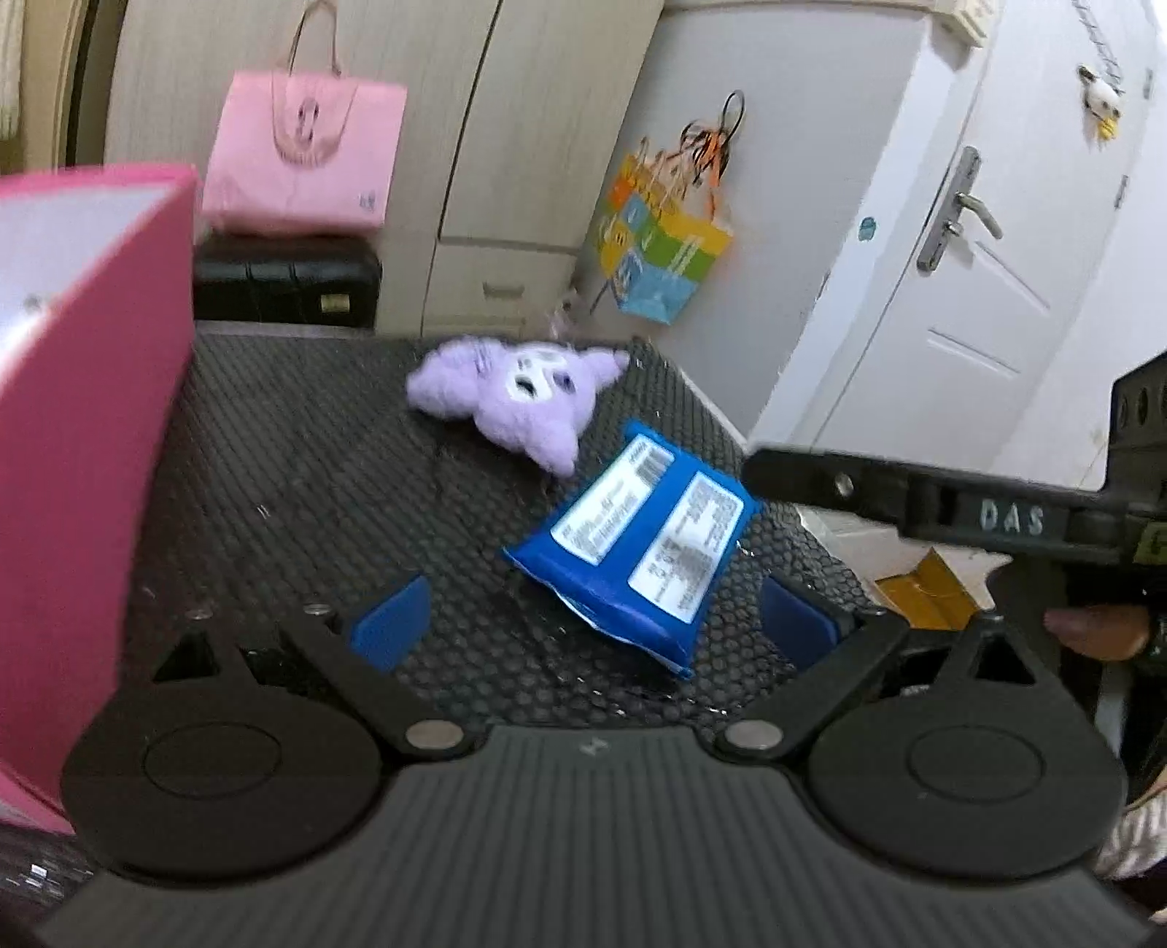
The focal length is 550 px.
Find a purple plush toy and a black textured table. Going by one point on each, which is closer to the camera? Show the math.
Purple plush toy: pixel (514, 398), depth ≈ 26.5 cm
Black textured table: pixel (292, 467), depth ≈ 22.4 cm
Comparison: 22.4 < 26.5
Closer: black textured table
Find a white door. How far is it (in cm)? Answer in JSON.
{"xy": [984, 241], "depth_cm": 69.8}
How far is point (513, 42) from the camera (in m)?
0.808
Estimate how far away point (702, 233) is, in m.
0.771
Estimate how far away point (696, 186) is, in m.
0.809
